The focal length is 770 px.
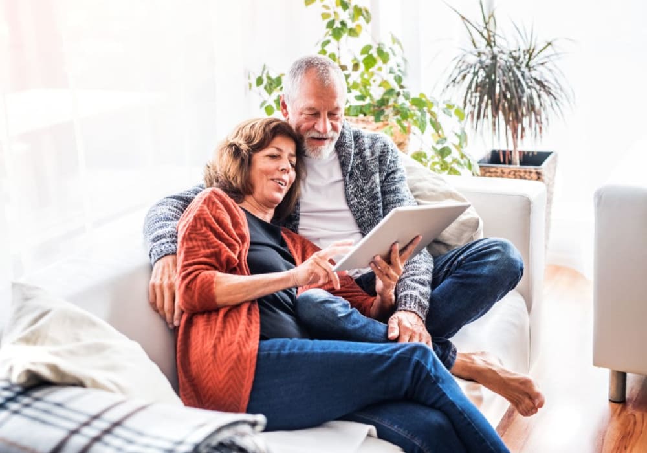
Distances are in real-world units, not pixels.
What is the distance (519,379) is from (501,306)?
1.32 feet

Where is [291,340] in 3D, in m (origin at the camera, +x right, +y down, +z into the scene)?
(-0.07, 0.25, 1.69)

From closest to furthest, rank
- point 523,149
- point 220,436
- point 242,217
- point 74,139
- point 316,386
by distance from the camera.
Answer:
point 220,436
point 316,386
point 242,217
point 74,139
point 523,149

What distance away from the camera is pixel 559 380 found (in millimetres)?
2582

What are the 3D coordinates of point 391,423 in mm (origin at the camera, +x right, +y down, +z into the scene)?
(140, 404, 1588)

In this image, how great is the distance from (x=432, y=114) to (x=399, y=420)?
166 centimetres

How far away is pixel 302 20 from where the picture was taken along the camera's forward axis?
329 cm

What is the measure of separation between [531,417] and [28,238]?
157 cm

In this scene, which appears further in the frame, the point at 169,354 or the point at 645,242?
the point at 645,242

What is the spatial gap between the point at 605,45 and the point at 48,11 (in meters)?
2.47

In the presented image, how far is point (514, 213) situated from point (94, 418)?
1.61 meters

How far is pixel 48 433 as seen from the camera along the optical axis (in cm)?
108

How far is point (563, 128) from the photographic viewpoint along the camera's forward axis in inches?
145

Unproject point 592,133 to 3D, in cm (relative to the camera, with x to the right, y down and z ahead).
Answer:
(126, -44, 363)

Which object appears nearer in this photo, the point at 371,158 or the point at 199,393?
the point at 199,393

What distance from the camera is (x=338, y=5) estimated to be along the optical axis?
303cm

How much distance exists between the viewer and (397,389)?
5.27 feet

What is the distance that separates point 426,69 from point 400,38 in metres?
0.22

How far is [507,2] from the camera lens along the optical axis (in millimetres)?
3648

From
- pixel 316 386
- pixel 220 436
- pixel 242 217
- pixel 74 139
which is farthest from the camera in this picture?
pixel 74 139

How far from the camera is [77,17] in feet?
7.29

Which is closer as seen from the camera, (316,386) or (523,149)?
(316,386)

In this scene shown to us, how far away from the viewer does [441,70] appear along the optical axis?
3893mm
